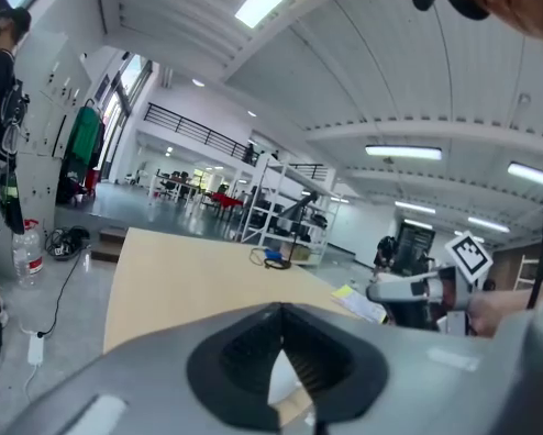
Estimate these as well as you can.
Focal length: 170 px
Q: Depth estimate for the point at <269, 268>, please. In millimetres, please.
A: 867mm
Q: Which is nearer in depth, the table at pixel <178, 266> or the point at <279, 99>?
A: The table at pixel <178, 266>
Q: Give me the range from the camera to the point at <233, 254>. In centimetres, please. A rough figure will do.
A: 91cm
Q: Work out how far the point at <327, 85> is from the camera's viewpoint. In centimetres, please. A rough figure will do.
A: 174cm
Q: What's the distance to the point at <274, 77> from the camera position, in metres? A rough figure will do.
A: 1.89m
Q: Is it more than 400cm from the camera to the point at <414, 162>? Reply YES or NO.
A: NO
